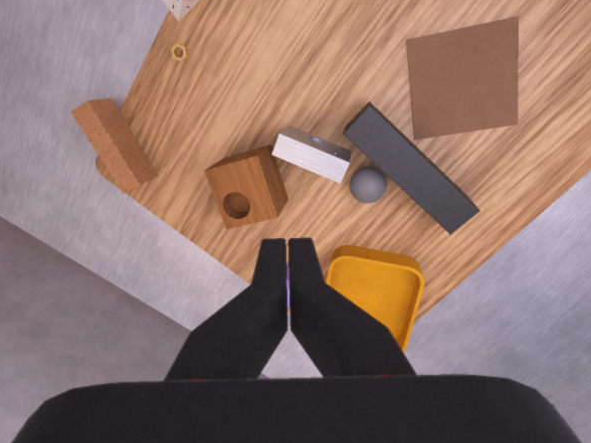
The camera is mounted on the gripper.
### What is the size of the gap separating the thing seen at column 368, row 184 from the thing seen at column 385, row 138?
6 mm

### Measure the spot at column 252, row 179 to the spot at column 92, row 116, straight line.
193 mm

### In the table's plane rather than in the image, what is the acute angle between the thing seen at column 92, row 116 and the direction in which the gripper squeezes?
64 deg

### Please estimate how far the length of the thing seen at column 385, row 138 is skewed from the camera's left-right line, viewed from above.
41 deg

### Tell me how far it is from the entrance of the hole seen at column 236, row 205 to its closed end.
22 mm

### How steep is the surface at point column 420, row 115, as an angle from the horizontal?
0 deg

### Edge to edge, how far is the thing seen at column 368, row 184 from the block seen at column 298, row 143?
10 mm

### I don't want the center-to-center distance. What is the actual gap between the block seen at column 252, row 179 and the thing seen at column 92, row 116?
90 mm

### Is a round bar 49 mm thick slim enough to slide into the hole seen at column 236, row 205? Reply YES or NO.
NO

